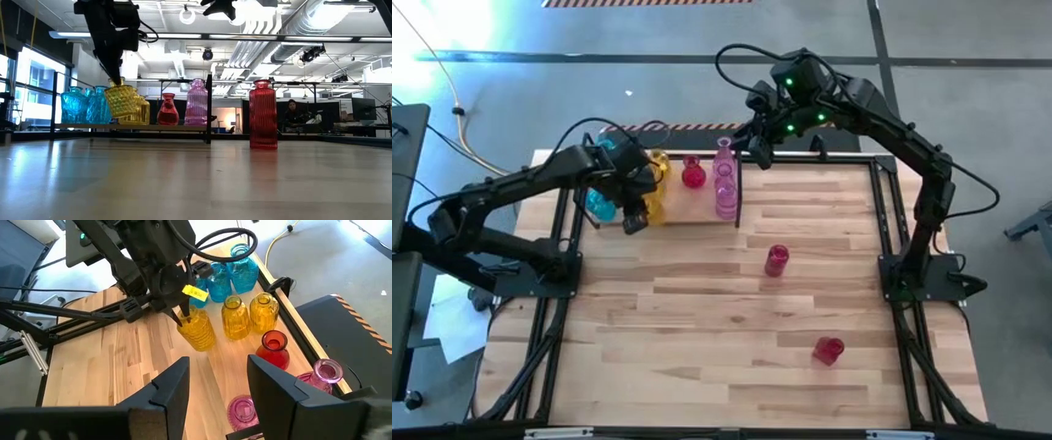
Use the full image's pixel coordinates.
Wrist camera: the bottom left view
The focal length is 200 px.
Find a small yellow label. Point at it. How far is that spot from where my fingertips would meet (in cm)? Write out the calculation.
Where the fingertips would meet: at (219, 363), depth: about 10.9 cm
Small yellow label: at (196, 292), depth: about 29.4 cm
Forward = object depth - fingertip depth = 29.4 - 10.9 = 18.5 cm
Right of the fingertips: about -1.7 cm
Down from the fingertips: about -7.3 cm
Distance = sqrt(forward^2 + right^2 + down^2) = sqrt(18.5^2 + (-1.7)^2 + (-7.3)^2) = 20.0 cm
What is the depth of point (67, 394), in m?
0.57
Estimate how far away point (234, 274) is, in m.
0.49
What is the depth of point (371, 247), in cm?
164.8
